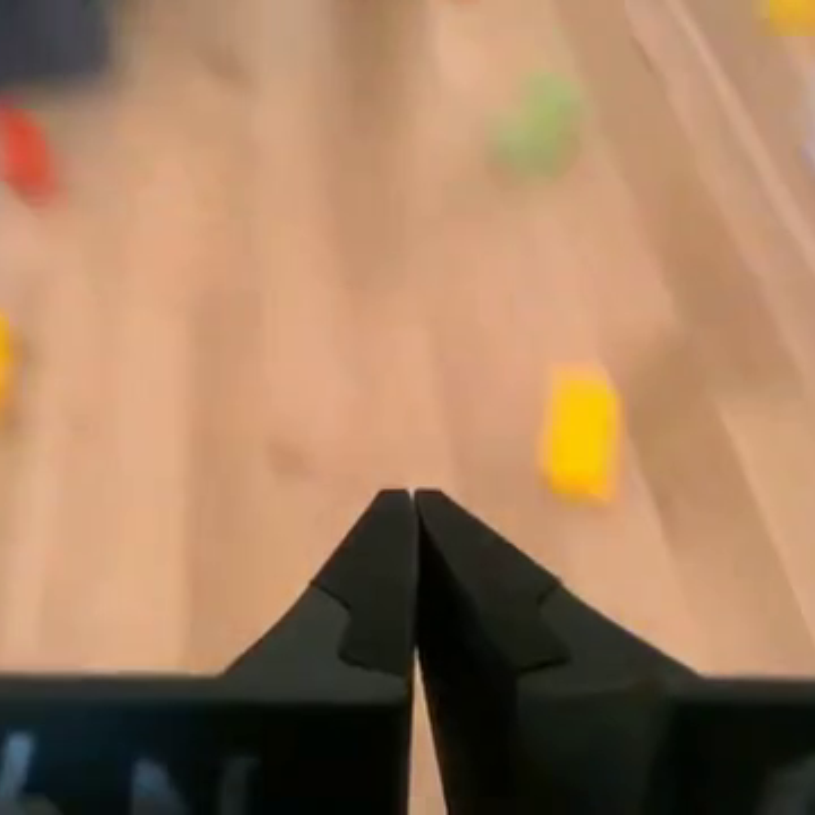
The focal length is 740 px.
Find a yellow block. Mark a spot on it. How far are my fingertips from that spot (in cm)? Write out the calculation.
Where the fingertips would meet: at (402, 534), depth ≈ 10.9 cm
Yellow block: at (585, 410), depth ≈ 38.1 cm
Ahead = object depth − fingertip depth = 38.1 − 10.9 = 27.2 cm
Right of the fingertips ≈ 12.1 cm
Down from the fingertips ≈ -1.7 cm
Distance = √(ahead² + right² + down²) = √(27.2² + 12.1² + (-1.7)²) = 29.8 cm
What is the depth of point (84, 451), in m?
0.41
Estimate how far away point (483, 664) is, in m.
0.07
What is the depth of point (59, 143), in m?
0.54
